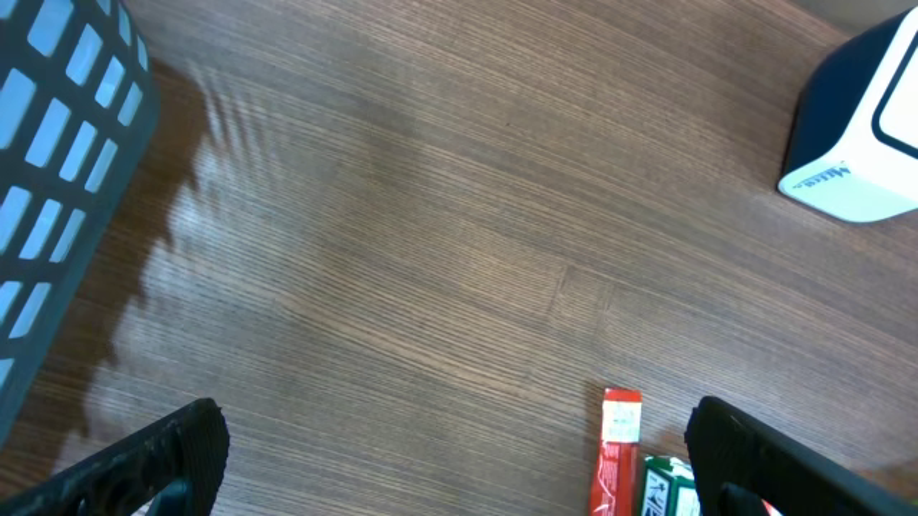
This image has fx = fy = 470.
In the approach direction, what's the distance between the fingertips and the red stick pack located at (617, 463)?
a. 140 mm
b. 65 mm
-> a
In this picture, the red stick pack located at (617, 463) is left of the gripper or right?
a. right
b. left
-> a
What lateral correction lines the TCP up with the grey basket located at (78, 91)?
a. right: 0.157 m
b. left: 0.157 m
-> b
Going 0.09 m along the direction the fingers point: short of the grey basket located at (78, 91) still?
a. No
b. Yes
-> b
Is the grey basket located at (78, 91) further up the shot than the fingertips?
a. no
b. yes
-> b
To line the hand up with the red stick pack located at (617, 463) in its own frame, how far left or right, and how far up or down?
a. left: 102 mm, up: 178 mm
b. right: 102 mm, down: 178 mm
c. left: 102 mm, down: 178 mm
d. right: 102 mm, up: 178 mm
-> b
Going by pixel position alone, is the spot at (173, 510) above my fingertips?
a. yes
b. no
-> b
